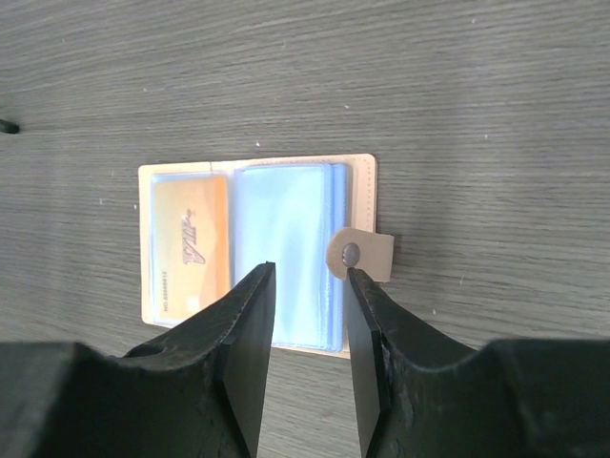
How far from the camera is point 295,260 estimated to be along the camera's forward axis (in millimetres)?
217

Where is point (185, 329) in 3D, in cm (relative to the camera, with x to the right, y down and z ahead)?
(-2.6, 2.2, 9.0)

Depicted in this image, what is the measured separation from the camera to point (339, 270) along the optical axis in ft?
0.524

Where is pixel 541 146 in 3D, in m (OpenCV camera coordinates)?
(0.101, -0.035, 0.173)

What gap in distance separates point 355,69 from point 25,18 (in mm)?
292

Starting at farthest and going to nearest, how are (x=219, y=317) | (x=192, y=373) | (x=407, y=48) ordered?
(x=407, y=48), (x=219, y=317), (x=192, y=373)

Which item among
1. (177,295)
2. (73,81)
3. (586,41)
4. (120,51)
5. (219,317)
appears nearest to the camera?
(219,317)

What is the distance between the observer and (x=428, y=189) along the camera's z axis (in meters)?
0.194

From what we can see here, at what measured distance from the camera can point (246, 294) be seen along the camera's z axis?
0.113m

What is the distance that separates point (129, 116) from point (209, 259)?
119 millimetres

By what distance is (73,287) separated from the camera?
12.26 inches

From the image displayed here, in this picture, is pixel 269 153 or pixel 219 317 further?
pixel 269 153

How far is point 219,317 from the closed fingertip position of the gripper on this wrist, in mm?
57

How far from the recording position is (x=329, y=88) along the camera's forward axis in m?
0.216

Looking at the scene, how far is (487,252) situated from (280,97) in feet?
0.443

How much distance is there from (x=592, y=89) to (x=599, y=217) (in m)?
0.052

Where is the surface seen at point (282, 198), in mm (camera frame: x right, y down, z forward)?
(-12, -16, 221)

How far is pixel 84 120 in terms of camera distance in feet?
0.992

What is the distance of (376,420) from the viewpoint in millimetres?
77

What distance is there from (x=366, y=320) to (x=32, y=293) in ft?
1.103

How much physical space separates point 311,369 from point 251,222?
0.285ft

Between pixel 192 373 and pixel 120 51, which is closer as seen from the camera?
pixel 192 373

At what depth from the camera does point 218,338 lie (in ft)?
0.274

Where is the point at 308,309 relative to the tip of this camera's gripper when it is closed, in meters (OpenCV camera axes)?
(0.001, 0.024, 0.065)

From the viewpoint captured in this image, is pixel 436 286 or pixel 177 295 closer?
pixel 436 286

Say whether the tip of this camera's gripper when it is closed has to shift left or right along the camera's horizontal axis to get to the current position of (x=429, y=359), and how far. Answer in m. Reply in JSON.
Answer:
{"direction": "right", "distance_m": 0.020}

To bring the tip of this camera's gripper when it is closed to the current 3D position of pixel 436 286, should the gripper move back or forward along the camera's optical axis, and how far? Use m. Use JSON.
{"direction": "forward", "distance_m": 0.044}
